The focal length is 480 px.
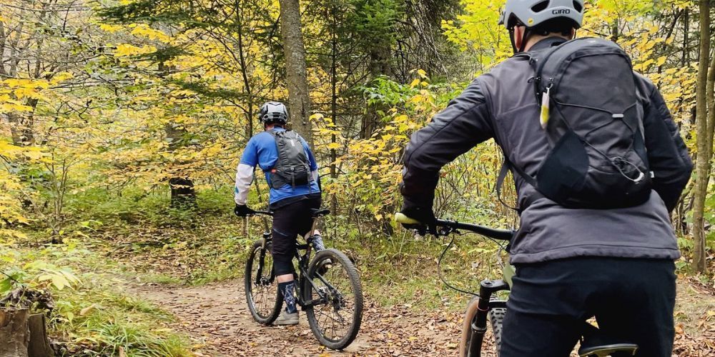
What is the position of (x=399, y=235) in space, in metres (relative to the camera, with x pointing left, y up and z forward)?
(-0.67, -0.93, 7.80)

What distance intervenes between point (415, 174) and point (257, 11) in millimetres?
8222

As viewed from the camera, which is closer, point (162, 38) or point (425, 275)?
point (425, 275)

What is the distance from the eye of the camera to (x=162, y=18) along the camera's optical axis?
797cm

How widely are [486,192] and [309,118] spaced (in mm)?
2968

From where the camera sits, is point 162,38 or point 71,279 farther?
point 162,38

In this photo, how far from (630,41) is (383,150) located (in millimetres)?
3819

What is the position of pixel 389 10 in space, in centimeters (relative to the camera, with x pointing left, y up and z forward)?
(-53, 280, 805)

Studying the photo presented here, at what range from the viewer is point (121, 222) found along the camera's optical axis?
1269cm

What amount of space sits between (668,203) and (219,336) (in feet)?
15.1

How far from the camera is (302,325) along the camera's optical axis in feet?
18.2

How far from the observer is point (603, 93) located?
1.56 metres

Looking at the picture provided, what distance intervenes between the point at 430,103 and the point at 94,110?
8.49 m

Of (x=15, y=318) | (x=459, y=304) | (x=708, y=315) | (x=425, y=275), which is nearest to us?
(x=15, y=318)

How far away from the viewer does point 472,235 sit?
808 cm

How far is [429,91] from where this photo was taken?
23.2ft

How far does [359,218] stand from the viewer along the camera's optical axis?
8.20 metres

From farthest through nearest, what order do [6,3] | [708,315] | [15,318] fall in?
[6,3] → [708,315] → [15,318]

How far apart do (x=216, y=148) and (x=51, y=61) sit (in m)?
3.43

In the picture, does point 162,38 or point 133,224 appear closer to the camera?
point 162,38

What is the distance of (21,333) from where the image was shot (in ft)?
9.23

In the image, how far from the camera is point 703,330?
4.07 metres

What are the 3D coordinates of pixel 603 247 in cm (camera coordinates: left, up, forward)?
(-77, -22, 151)
